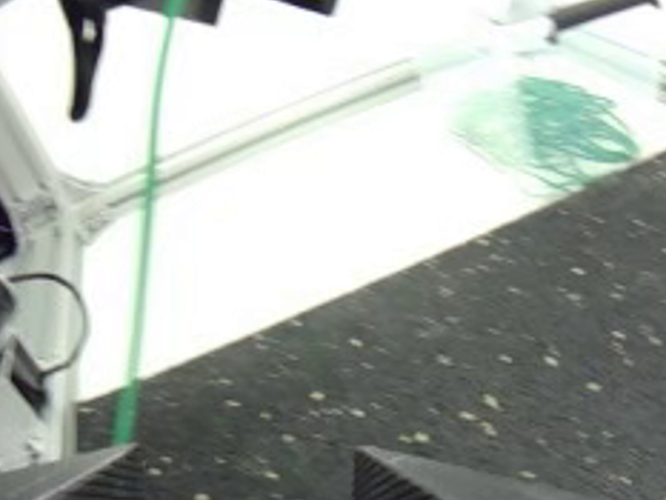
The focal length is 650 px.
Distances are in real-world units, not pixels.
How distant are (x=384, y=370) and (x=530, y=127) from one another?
23.6 cm

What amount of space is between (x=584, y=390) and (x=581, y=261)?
127 millimetres

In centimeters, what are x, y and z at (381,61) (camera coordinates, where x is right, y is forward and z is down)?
(6.9, 85.0, -25.4)

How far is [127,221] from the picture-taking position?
2.567ft

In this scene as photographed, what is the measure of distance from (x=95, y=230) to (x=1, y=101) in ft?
0.668

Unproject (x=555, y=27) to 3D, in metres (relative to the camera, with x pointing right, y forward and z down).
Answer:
(0.165, 0.437, -0.163)

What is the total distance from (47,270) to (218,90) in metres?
0.315

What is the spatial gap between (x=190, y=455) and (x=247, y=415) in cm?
4.9

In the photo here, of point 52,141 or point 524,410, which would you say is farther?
point 52,141

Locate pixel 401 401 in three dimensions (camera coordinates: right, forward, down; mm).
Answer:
(46, 415, 98)

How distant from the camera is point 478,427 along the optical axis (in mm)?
380

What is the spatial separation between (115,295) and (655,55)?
0.576 meters

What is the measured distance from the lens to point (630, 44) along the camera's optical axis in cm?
50.2

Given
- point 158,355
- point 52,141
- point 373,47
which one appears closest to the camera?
point 158,355

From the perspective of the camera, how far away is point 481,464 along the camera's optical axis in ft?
1.173

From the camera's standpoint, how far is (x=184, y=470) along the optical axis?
1.364ft

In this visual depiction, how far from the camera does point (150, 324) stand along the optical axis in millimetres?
586

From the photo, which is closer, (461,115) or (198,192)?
(461,115)

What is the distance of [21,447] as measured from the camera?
0.434 m

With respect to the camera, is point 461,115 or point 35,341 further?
point 461,115

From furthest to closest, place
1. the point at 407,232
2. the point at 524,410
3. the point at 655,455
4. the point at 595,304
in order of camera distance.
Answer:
the point at 407,232 > the point at 595,304 > the point at 524,410 > the point at 655,455

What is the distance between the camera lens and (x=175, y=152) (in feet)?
2.666

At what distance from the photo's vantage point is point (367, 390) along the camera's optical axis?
432 millimetres
